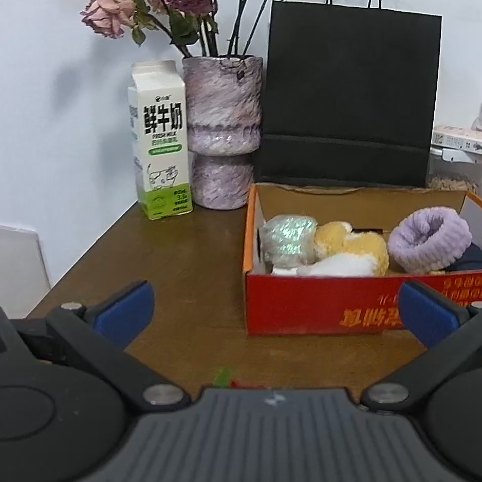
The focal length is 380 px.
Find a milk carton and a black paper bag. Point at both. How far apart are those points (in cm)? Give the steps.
Milk carton: at (156, 92), depth ≈ 51.4 cm
Black paper bag: at (348, 99), depth ≈ 54.5 cm
Offset across the image ≈ 27.5 cm
Depth offset = 54.5 - 51.4 = 3.1 cm
Distance = sqrt(offset across the image^2 + depth offset^2) = sqrt(27.5^2 + 3.1^2) = 27.7 cm
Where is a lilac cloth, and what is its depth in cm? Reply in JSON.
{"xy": [433, 236], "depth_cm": 40.7}
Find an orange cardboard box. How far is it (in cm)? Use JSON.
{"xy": [279, 306], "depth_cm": 32.7}
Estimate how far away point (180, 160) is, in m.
0.565
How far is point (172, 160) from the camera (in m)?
0.558
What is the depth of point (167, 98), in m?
0.524
